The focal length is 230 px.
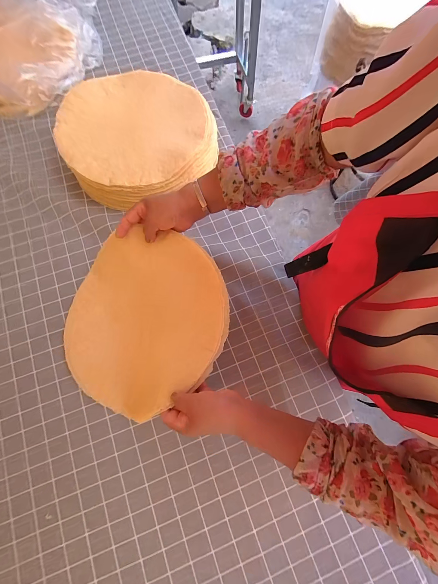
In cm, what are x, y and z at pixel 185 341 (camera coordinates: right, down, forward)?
(-5.5, 8.8, 39.6)

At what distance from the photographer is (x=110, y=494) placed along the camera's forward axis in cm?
42.1

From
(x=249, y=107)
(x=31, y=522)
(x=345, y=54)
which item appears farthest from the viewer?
(x=249, y=107)

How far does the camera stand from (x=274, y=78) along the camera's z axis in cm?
173.6

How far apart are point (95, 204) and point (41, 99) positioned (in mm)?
333

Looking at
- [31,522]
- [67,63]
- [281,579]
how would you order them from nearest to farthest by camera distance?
[281,579] → [31,522] → [67,63]

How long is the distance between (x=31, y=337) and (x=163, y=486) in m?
0.414

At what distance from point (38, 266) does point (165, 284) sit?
35.5 centimetres

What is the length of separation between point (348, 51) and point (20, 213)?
139.5 cm

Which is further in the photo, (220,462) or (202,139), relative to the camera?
(202,139)

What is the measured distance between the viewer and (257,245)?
0.562 meters

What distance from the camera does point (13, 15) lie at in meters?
0.753

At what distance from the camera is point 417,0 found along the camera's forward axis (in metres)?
1.065

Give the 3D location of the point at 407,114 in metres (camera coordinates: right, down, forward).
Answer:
(0.153, -0.142, 0.190)

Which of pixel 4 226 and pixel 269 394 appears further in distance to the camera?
pixel 4 226

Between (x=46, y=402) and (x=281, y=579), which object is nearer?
(x=281, y=579)

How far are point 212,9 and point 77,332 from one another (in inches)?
96.93

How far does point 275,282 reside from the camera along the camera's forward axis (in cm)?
52.6

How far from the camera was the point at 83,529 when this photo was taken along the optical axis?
0.405 m

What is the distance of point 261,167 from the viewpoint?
1.088 ft

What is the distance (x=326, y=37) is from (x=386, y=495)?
1.647 m

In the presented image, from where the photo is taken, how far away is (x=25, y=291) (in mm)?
557

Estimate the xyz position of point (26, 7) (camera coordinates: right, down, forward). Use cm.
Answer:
(-54.9, -81.2, 74.6)
